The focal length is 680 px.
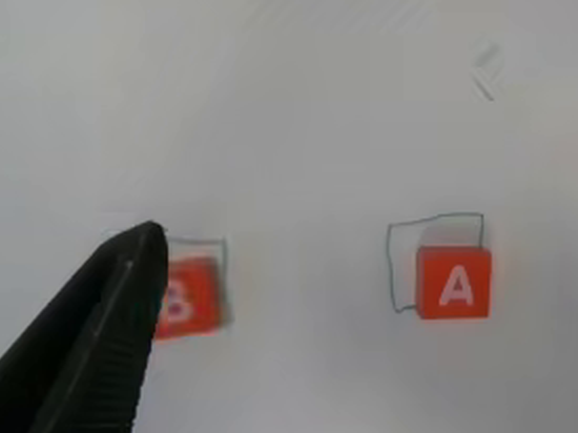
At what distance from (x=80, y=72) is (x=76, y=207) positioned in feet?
0.174

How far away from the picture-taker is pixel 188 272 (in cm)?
27.8

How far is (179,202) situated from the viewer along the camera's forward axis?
288mm

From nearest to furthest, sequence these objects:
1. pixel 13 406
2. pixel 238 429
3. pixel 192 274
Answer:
pixel 13 406
pixel 192 274
pixel 238 429

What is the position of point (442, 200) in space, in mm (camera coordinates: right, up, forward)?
(66, 7, 289)

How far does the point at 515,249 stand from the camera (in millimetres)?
292

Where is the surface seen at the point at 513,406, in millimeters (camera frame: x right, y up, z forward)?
(105, -88, 301)

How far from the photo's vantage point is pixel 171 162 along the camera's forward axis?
28.6cm

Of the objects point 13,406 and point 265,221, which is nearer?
point 13,406

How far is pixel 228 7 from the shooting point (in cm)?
27.9

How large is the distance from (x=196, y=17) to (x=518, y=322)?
18.8cm

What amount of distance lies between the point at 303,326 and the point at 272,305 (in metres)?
0.017

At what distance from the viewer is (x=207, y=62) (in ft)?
0.922

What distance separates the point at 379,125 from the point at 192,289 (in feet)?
0.336

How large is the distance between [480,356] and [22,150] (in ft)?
0.695

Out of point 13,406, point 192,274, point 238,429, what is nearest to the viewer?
point 13,406

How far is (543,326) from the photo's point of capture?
0.973 feet

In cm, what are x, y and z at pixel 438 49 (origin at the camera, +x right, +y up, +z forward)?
(6.2, 6.9, 28.2)

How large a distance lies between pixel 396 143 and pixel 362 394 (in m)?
0.111

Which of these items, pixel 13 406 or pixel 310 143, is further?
pixel 310 143

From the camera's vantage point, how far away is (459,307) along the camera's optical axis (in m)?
0.279

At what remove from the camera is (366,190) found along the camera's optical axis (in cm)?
28.8
